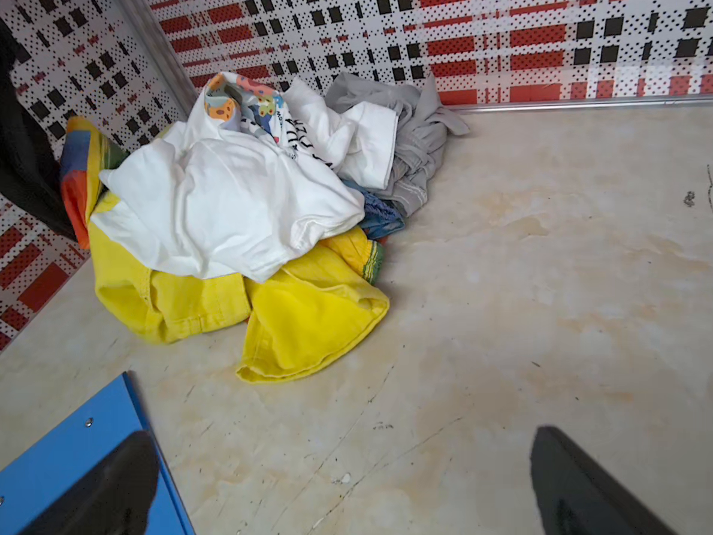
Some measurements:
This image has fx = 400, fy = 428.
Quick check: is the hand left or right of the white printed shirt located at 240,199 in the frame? Right
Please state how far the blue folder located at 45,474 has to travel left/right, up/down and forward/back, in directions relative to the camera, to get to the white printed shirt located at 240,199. Right by 17.4 centimeters, then up by 23.5 centimeters, then forward by 1.8 centimeters
